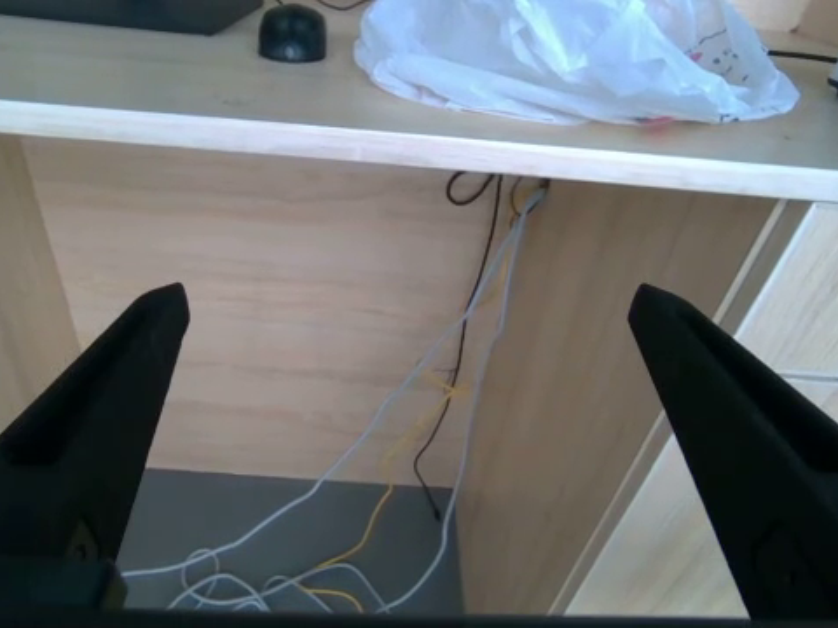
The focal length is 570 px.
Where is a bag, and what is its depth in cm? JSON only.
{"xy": [564, 61], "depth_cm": 28.6}
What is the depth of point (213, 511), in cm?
112.8
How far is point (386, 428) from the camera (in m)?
1.100
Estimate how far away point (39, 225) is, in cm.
84.6
